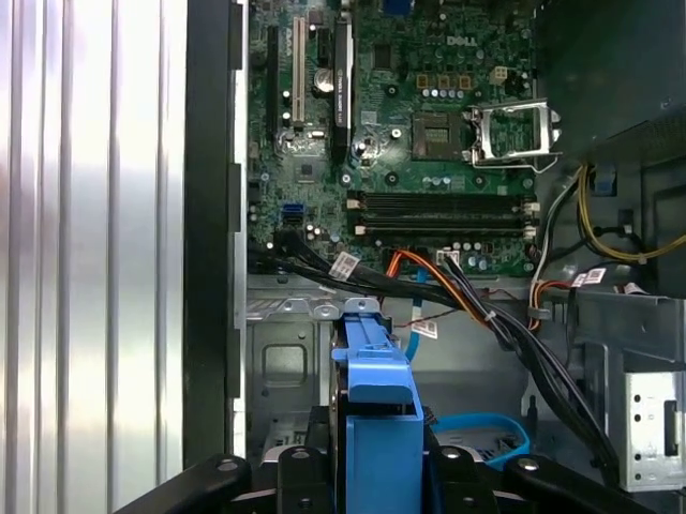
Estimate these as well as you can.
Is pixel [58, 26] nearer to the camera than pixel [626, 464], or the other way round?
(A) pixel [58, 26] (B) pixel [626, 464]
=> B
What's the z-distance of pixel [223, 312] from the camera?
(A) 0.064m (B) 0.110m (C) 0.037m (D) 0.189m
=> D
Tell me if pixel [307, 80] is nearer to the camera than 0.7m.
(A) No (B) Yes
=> B
